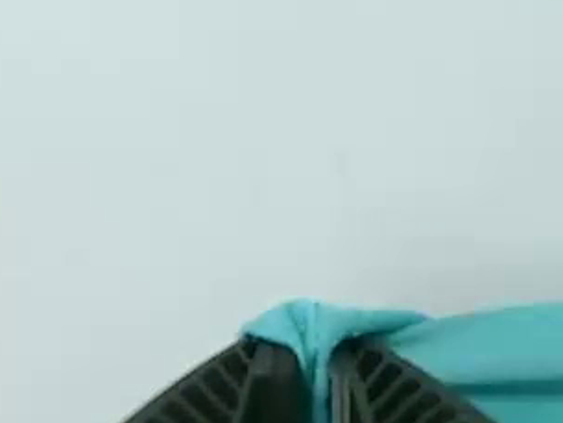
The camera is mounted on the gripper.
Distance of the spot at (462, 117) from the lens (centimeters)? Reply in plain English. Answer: The depth of the spot at (462, 117) is 46.9 cm.
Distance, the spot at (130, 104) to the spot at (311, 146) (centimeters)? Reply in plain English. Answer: As the crow flies, the spot at (130, 104) to the spot at (311, 146) is 10.1 cm.
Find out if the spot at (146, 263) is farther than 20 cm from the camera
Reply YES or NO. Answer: YES
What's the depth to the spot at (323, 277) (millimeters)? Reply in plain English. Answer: Measured from the camera, the spot at (323, 277) is 505 mm away.
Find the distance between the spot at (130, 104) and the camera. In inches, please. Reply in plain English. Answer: The spot at (130, 104) has a depth from the camera of 17.9 in.
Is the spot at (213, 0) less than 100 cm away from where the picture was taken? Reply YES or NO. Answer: YES
